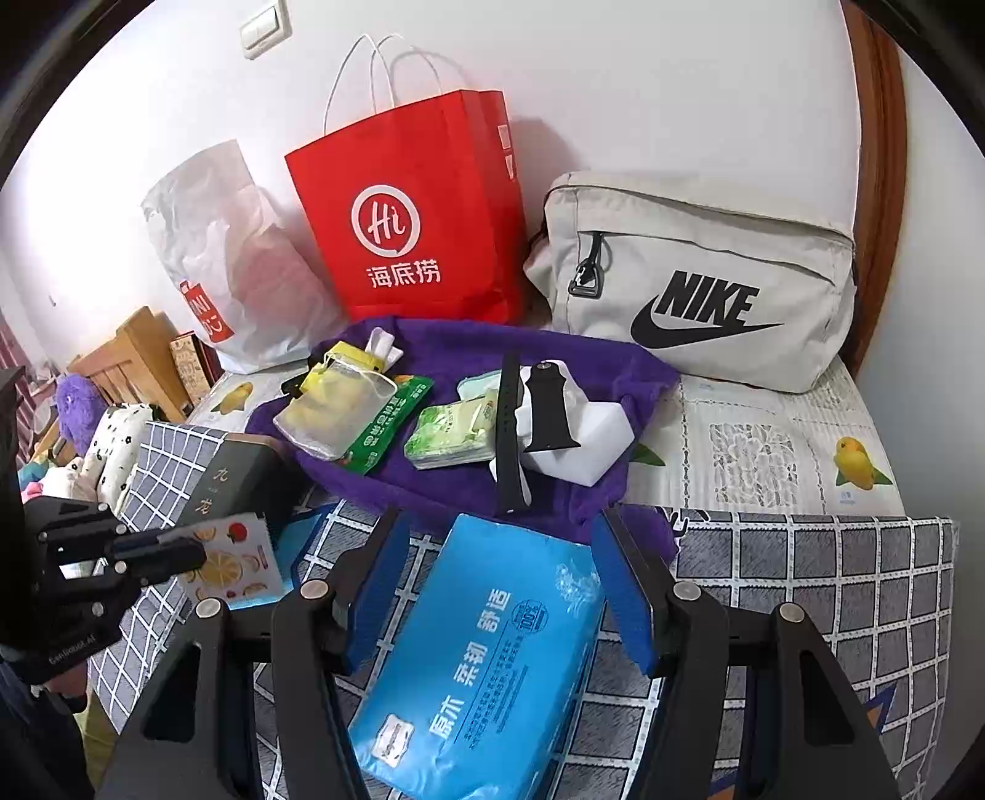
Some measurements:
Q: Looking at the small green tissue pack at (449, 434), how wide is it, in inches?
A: Around 1.9 in
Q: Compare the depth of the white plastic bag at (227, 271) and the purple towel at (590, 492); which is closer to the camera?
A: The purple towel
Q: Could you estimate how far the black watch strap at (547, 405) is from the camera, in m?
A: Around 0.240 m
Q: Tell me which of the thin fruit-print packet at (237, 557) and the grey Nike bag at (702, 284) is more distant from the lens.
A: The grey Nike bag
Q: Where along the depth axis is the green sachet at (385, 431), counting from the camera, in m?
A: Around 0.331 m
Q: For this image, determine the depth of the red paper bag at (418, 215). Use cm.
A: Around 33.5 cm
